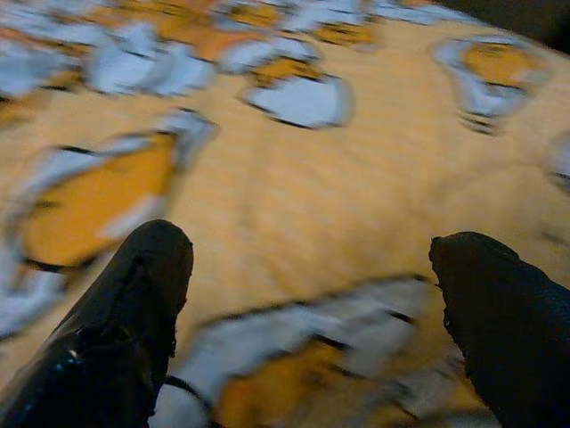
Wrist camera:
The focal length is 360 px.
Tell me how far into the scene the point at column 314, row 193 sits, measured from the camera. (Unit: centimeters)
32.1 cm
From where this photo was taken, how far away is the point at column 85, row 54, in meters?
0.492 m
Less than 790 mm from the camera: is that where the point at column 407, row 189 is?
yes
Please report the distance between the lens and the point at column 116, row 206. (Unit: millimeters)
301 mm
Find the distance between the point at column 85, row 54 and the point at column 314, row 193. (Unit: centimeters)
39.6 cm
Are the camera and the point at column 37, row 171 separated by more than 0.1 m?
yes
